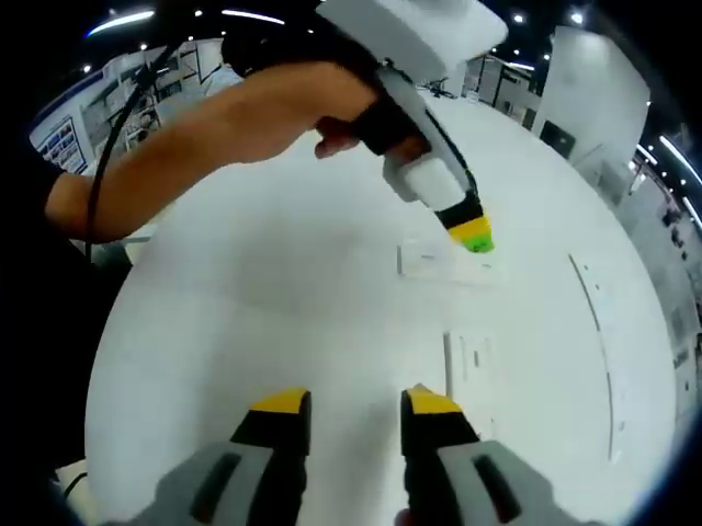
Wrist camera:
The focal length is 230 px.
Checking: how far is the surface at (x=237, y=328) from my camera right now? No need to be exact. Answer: 15 cm
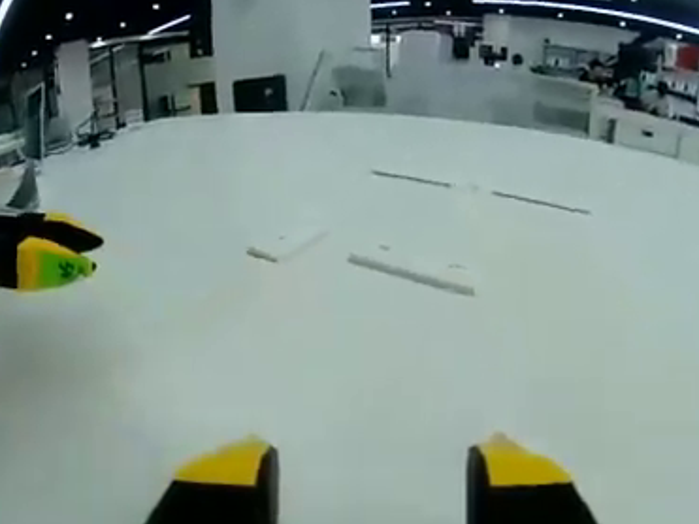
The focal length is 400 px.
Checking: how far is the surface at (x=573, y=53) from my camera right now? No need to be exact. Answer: 466 cm
